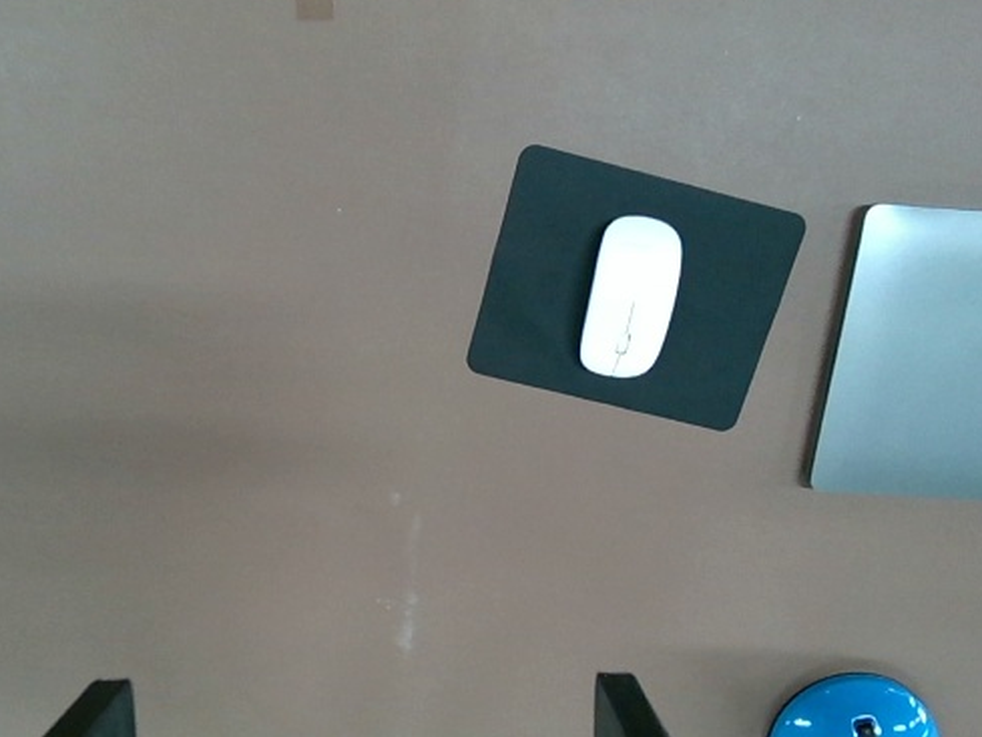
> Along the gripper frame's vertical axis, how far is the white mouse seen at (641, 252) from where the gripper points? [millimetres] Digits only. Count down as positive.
-128
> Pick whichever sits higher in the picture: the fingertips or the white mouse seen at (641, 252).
the white mouse seen at (641, 252)
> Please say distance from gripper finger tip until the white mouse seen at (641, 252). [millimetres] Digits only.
427
